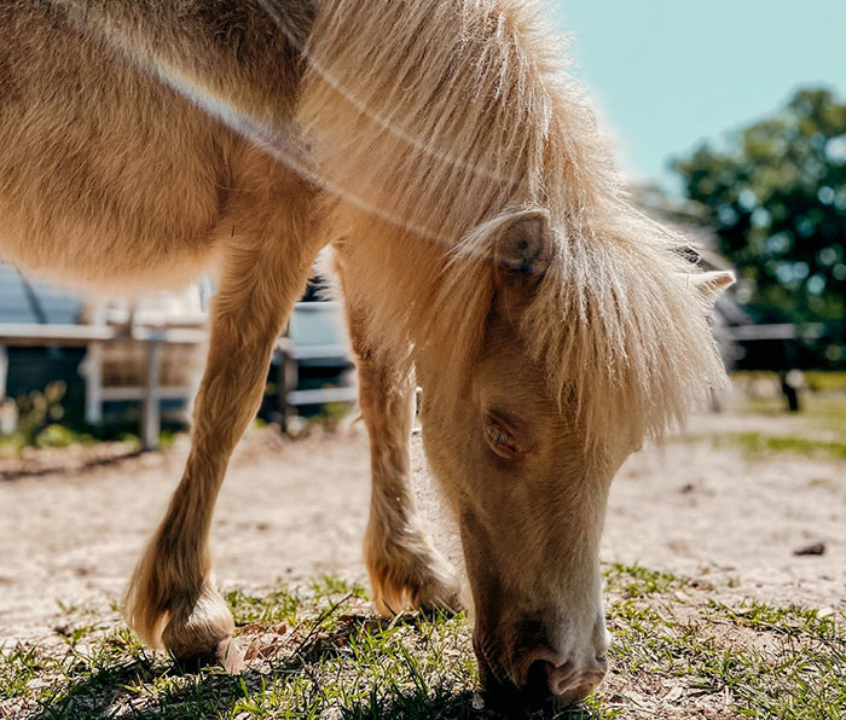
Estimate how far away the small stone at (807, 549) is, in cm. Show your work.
Edge pixels: (793, 551), (826, 550)
True size ≈ 16.1 cm
Apparent size = √((826 − 793)² + (551 − 550)²) = 33 px
Focal length ≈ 700 px
Depth = focal length × true size ÷ apparent size = 700 × 16.1 ÷ 33 = 341.5 cm
